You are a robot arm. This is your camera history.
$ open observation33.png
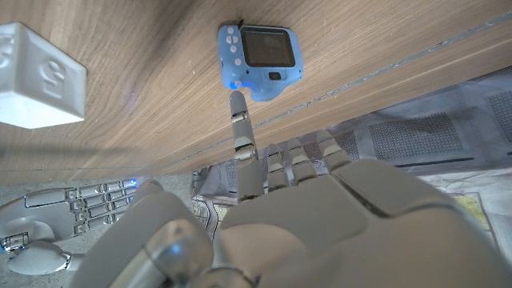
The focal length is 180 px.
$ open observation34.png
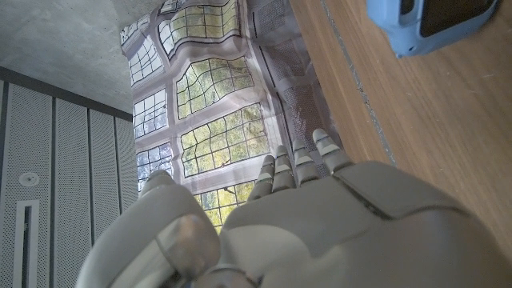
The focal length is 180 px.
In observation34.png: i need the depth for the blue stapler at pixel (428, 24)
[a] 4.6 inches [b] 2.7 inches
a
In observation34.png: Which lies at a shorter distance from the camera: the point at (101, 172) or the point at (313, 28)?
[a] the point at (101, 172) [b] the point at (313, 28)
b
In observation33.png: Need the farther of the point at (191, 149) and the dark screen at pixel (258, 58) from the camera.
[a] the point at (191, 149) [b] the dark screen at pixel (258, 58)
a
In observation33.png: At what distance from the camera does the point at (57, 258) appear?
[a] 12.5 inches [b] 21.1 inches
a
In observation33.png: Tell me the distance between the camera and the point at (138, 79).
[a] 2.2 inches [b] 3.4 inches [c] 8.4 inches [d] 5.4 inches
c
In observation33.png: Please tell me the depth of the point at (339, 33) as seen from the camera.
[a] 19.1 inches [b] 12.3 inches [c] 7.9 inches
c
